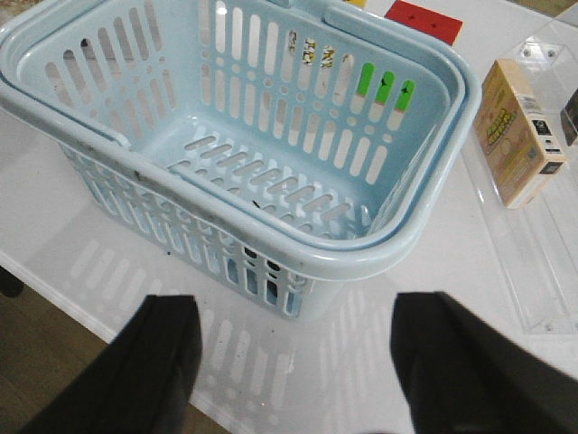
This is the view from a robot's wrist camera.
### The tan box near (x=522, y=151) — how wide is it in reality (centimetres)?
It's about 8 centimetres across.

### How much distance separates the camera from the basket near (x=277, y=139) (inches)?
Looks like 19 inches.

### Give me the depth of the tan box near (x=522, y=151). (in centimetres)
It's roughly 47 centimetres from the lens.

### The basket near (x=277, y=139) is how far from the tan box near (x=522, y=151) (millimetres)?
Approximately 257 millimetres.

